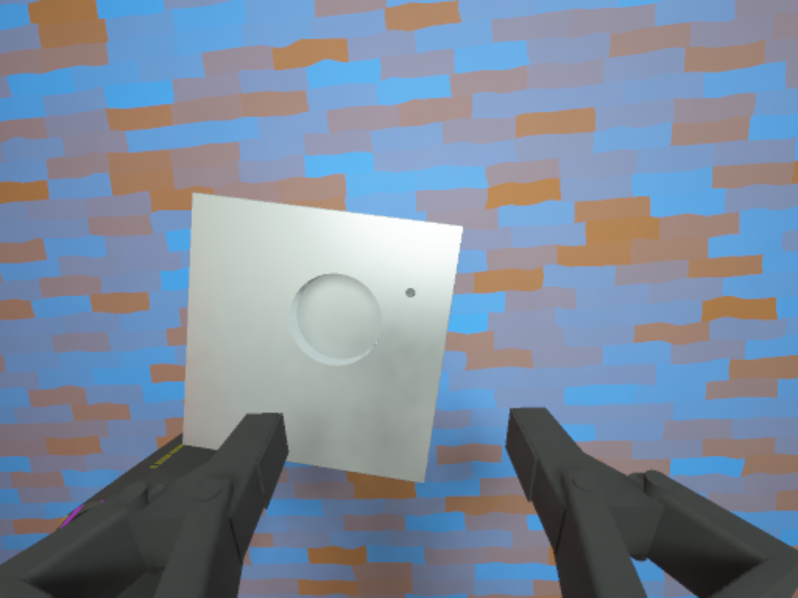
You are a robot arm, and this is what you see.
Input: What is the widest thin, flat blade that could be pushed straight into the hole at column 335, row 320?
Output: 44 mm
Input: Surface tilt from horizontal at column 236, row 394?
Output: 0°
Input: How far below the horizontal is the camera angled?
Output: 81°
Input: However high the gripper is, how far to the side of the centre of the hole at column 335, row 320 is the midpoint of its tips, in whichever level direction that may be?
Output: 38 mm
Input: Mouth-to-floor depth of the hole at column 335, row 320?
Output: 10 mm
